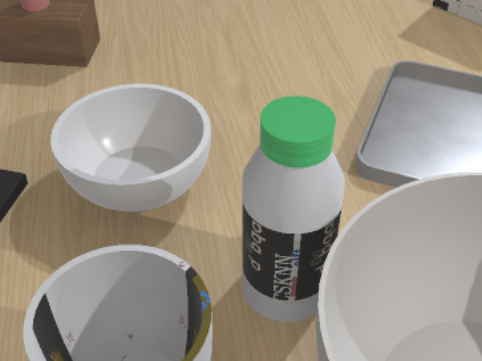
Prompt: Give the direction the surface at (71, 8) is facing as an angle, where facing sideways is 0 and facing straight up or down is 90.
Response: Roughly 90°

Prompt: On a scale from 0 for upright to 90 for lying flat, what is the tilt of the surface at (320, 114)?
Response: Roughly 90°

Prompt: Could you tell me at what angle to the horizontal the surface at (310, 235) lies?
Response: Roughly 90°

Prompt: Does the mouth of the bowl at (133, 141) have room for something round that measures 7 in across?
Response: No

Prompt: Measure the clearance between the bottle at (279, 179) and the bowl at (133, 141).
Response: Roughly 2 in

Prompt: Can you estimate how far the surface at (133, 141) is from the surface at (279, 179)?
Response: Roughly 7 in

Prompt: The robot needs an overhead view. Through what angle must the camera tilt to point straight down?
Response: Roughly 46°

